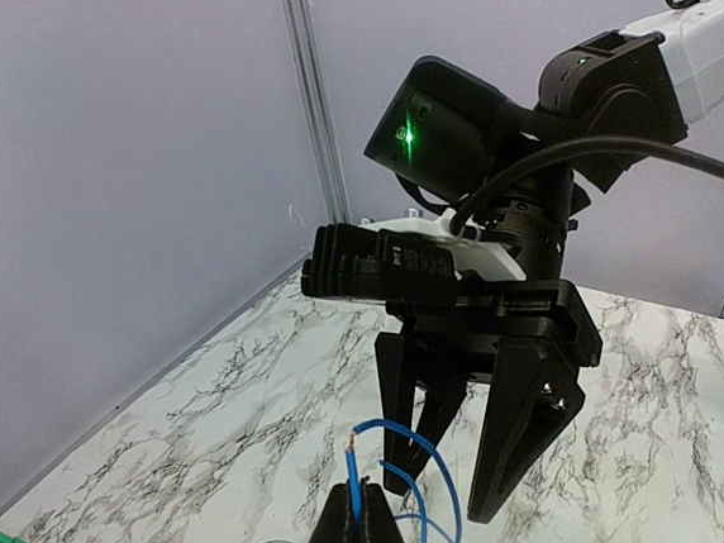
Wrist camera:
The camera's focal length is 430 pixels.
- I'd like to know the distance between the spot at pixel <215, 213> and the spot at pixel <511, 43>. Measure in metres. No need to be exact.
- approx. 0.50 metres
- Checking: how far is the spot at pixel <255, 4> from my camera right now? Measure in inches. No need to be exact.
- approx. 23 inches
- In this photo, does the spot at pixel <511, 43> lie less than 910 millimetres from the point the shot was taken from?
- yes
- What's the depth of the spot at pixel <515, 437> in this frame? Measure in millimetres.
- approx. 153 millimetres
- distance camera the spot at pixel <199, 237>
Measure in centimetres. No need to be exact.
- approx. 62 centimetres
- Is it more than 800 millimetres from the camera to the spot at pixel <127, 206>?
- no
